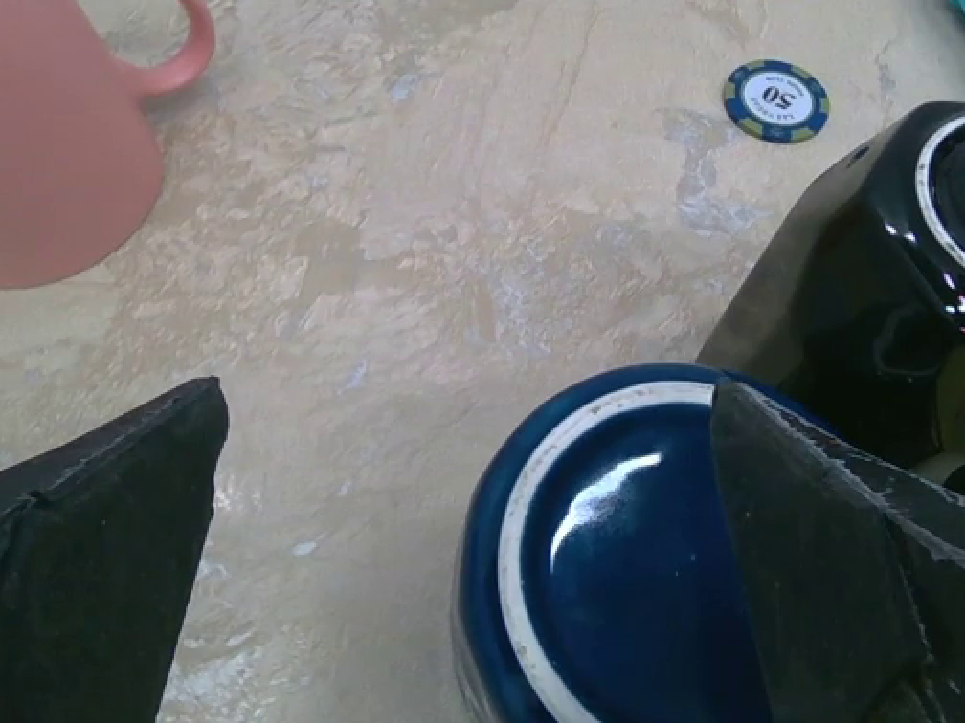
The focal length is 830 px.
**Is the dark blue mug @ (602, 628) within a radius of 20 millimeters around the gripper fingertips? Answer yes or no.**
No

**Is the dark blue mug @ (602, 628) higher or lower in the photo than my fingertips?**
Lower

